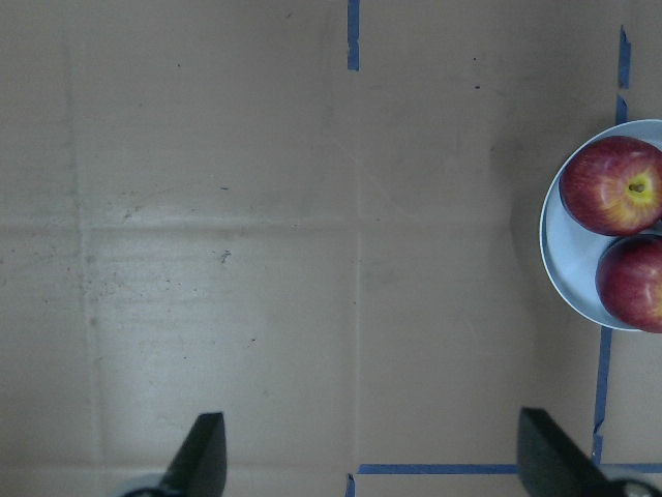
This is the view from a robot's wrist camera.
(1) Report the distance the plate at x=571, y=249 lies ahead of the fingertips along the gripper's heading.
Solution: Approx. 27.3 cm.
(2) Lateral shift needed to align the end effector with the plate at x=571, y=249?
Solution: 19.8 cm to the right.
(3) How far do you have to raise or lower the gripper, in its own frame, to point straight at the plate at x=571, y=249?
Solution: 3.1 cm up.
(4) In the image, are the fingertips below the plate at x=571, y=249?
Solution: Yes.
